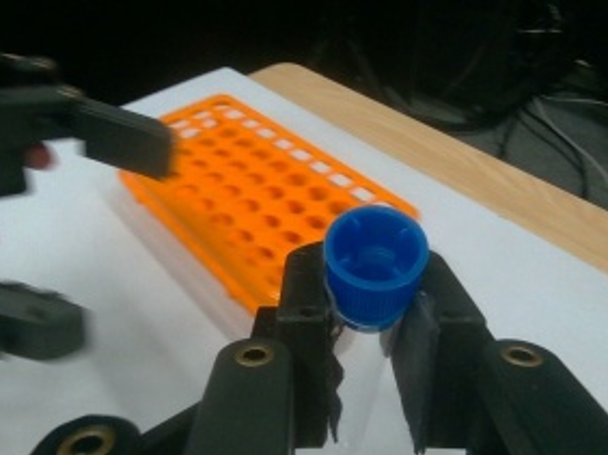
Q: Would a 2 inches slot accommodate the blue cap at <376, 264> widthwise?
A: yes
